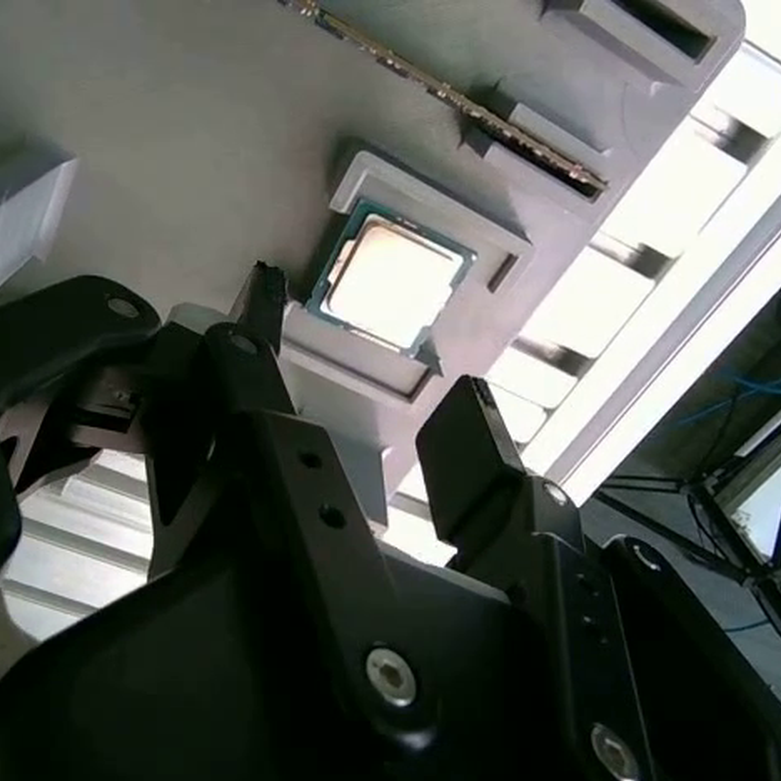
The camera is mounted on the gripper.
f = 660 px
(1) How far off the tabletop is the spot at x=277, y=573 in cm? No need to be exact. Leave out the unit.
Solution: 14
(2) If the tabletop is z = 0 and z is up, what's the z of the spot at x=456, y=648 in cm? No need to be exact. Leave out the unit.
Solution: 14
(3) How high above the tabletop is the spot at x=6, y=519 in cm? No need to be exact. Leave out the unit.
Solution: 14
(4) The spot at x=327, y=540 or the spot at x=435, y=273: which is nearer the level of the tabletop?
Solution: spot at x=435, y=273
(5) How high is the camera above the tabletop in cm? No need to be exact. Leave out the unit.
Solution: 19
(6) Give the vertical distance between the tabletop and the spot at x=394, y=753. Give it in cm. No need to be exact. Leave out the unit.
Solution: 16
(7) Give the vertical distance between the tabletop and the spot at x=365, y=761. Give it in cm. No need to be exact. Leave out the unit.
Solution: 16
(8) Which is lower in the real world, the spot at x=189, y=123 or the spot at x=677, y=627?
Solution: spot at x=189, y=123
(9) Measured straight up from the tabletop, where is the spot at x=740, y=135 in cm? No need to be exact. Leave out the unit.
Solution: 0
